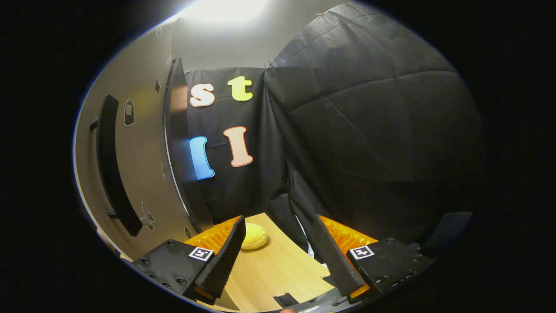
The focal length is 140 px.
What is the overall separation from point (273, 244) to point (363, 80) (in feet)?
2.597

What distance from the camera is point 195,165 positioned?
2.406 ft

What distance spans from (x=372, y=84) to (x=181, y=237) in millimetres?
669

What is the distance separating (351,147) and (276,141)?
0.638 m

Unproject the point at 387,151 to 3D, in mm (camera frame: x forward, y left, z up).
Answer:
(321, -328, 28)

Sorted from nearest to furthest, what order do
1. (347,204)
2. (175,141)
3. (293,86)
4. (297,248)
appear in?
(175,141) < (297,248) < (347,204) < (293,86)

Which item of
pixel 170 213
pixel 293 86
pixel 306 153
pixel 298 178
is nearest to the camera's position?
pixel 170 213

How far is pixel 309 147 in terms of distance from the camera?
72.6cm

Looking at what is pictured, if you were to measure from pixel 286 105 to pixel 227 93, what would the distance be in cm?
49.1

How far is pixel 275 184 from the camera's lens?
1.029 m

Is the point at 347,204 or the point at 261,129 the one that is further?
the point at 261,129

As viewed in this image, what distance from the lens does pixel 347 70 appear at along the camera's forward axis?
33.7cm

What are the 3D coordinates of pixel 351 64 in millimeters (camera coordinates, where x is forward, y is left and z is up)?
(309, -249, 366)

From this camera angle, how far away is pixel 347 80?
0.355m

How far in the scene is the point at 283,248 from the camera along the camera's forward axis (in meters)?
0.469

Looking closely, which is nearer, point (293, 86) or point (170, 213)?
point (170, 213)

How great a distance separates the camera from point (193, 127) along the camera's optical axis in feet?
2.515

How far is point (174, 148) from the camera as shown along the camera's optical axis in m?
0.314

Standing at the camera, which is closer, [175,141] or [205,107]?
[175,141]

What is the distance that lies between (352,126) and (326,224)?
417 millimetres

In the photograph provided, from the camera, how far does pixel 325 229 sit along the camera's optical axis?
10.4 centimetres

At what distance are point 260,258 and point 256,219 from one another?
1.205ft

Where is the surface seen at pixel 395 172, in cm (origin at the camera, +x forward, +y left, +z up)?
(30.9, -36.0, -4.4)
